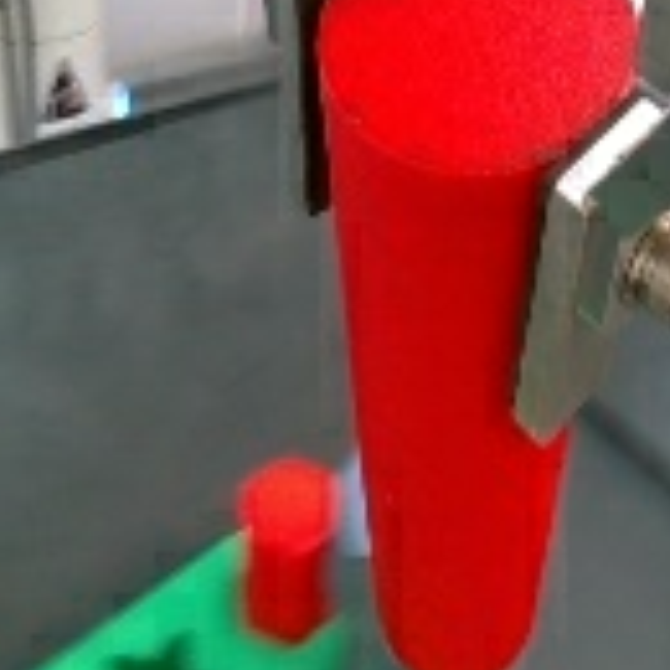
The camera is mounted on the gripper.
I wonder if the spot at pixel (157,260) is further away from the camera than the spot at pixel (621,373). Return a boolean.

false

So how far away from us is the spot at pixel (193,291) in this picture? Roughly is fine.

487 mm

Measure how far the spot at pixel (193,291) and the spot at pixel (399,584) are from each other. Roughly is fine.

320 mm

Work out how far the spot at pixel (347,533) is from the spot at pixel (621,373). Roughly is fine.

377 mm

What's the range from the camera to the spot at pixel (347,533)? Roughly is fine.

320 mm

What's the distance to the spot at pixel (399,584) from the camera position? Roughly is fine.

189 mm

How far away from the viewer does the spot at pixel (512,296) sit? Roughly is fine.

128 mm

